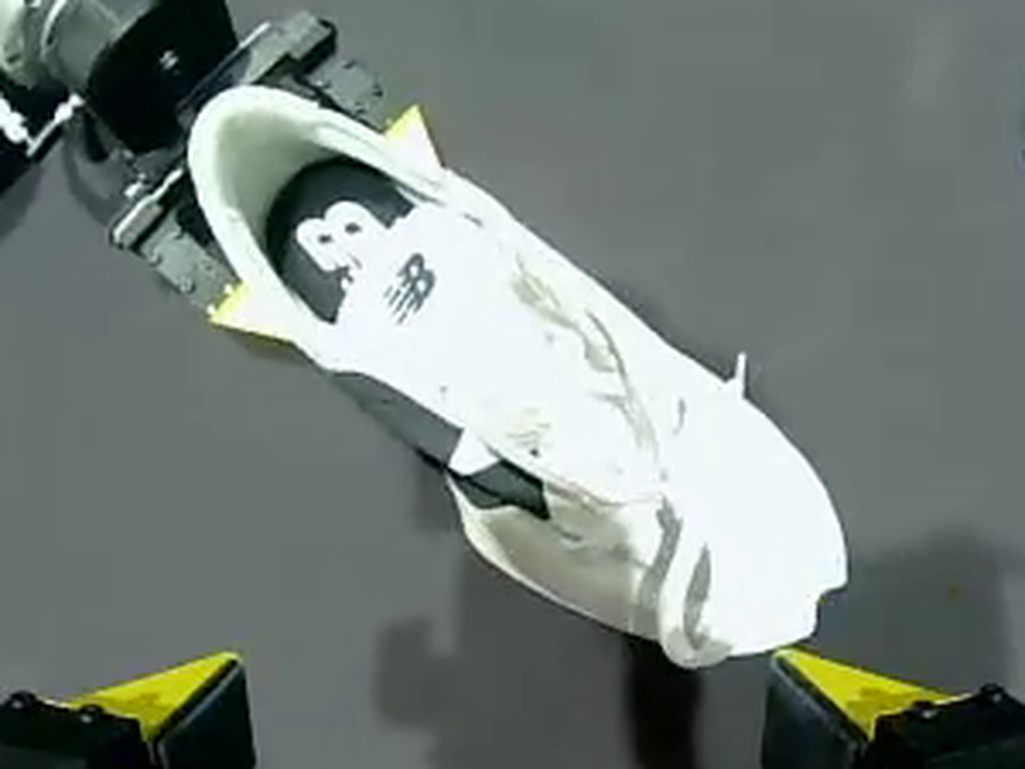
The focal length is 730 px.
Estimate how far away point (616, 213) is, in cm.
32.2
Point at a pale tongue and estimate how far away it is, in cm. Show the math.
Pixel: (435, 319)
Edge pixels: (363, 262), (634, 427)
Size in pixels = √((634 − 363)² + (427 − 262)²) = 317 px
Physical size ≈ 10.0 cm
Depth = focal length × physical size / size in pixels = 730 × 10.0 / 317 = 23.0 cm
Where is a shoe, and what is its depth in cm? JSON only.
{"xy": [616, 476], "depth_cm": 22.2}
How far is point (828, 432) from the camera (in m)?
0.302
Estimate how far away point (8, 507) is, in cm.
33.0
